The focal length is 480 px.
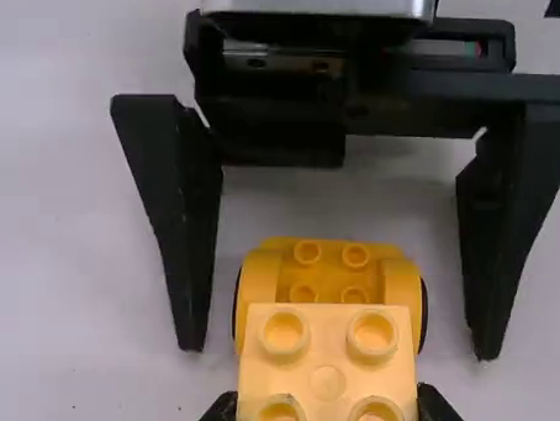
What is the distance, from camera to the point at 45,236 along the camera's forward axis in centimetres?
19.3

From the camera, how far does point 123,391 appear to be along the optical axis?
157 mm

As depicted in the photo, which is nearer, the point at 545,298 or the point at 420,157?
the point at 545,298

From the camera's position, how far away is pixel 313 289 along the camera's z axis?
0.481 ft

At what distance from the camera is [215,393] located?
0.511 ft

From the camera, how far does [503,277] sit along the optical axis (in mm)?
139

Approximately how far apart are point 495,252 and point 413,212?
57mm

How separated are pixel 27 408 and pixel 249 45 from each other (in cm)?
13.2

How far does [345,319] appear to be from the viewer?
0.09 meters

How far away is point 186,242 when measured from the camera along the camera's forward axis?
0.15m

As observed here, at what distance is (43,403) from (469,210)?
15.8 cm

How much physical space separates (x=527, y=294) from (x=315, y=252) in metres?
0.09

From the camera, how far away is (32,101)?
0.24 metres

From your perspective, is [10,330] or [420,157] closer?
[10,330]

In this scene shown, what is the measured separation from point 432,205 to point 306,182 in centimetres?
5.4

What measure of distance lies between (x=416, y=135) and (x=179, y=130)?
8.0 centimetres

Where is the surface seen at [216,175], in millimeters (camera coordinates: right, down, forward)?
(-24, -13, 188)

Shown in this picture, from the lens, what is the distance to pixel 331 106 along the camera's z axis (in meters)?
0.17

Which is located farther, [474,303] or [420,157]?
[420,157]

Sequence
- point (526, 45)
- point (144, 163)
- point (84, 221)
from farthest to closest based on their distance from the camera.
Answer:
point (526, 45)
point (84, 221)
point (144, 163)

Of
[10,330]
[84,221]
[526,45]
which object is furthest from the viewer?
[526,45]

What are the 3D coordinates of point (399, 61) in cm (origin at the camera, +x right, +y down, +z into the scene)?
(3.4, -4.3, 13.9)

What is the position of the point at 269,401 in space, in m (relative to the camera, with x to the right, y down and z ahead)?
(-0.002, 0.031, 0.078)
